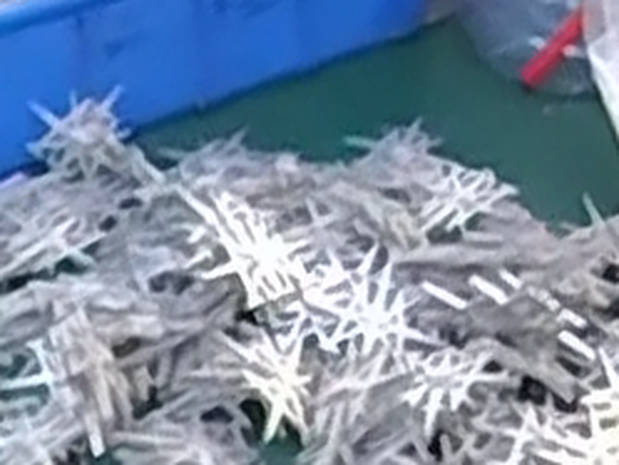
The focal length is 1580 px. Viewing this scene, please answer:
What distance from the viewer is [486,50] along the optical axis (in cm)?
62.7

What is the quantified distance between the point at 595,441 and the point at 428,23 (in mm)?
264

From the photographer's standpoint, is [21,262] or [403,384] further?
[21,262]

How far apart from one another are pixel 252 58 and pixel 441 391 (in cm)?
21.6

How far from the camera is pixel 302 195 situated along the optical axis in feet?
1.816

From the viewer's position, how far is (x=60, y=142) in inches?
22.18

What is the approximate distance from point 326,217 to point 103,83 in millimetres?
107

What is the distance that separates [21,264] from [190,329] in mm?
67

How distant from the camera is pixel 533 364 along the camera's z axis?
18.48 inches

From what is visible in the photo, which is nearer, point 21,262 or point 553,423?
point 553,423

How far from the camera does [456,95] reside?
64.5 centimetres

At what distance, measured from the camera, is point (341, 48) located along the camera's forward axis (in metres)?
0.642

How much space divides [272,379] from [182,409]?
0.113 feet

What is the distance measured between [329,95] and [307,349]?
185 millimetres

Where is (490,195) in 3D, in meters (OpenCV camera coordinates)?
(0.061, -0.012, 0.528)

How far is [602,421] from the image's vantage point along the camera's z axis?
1.476ft

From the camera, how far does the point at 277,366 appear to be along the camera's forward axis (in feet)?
1.534

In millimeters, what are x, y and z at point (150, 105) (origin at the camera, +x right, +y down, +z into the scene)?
(-59, -48, 599)

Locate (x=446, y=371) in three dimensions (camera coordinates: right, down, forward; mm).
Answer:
(39, 40, 454)

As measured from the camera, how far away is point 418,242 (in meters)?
0.508
